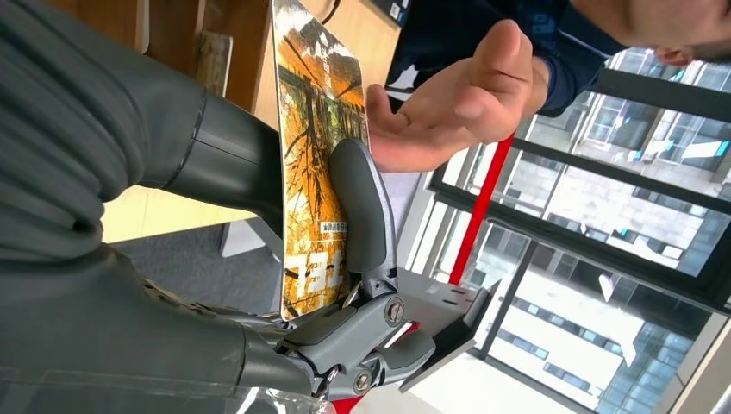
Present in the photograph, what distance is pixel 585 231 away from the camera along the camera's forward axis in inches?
123.11

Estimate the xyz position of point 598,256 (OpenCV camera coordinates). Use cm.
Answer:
(186.5, 35.8, 293.8)

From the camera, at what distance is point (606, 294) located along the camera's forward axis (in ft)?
9.953

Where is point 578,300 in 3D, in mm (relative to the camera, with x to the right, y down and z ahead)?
(1831, 760, 3152)

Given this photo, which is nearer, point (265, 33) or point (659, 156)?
point (265, 33)

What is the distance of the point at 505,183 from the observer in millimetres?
3315

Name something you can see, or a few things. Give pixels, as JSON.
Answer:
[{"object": "room key", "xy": [315, 163]}]

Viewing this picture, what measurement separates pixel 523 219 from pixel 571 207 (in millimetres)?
452

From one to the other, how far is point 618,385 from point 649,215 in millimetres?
1416

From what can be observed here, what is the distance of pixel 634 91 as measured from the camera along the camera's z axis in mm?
2499

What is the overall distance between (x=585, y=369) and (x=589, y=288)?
71.6 cm

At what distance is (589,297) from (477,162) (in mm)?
1541

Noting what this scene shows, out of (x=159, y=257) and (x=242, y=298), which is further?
(x=242, y=298)

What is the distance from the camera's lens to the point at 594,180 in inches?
121.19

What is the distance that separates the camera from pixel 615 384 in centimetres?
304.7

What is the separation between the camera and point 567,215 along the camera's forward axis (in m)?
3.190

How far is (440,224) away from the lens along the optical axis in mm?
3905

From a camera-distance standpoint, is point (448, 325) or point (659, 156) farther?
point (659, 156)
